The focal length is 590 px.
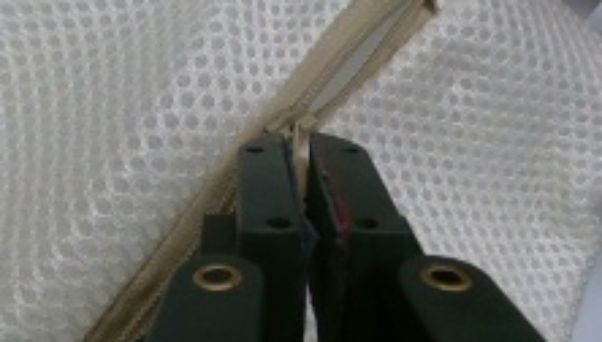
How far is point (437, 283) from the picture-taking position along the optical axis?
0.236ft

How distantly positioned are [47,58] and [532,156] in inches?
5.08

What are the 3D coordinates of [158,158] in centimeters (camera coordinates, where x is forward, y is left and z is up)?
(12.6, 3.1, 0.3)

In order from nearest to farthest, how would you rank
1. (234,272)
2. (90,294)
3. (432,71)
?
(234,272)
(90,294)
(432,71)

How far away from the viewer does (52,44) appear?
0.14 m

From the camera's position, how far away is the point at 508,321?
0.214 ft

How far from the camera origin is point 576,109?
0.16m

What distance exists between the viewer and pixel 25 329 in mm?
111

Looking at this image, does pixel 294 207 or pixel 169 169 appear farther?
pixel 169 169

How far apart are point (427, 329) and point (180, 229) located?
71 millimetres

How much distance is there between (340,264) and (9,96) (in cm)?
10.4

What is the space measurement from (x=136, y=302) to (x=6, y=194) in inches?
1.84

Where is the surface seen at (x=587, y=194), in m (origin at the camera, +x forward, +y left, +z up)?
(0.168, -0.077, -0.006)

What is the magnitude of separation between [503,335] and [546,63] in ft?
0.38

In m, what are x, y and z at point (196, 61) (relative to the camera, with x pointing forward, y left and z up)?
(0.136, 0.025, 0.026)

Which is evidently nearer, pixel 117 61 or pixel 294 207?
pixel 294 207

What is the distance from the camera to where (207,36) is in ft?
0.45

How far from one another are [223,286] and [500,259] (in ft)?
0.35

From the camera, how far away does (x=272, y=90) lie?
0.14m

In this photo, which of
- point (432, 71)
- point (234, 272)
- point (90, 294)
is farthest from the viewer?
point (432, 71)

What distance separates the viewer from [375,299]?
0.08 m

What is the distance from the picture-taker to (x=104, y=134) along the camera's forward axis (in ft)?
0.45
